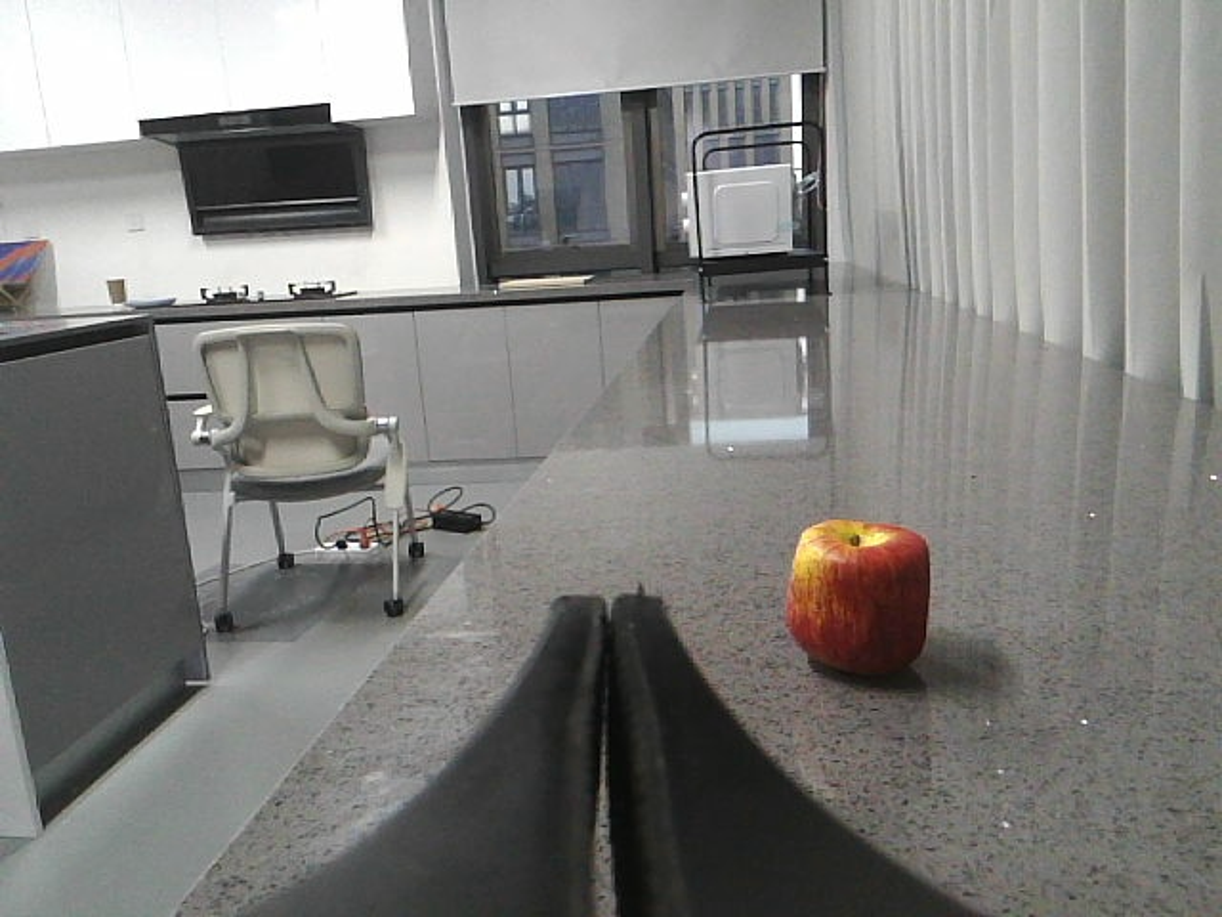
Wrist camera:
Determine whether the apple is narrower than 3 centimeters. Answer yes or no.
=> No
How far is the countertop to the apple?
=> Approximately 10.2 centimeters
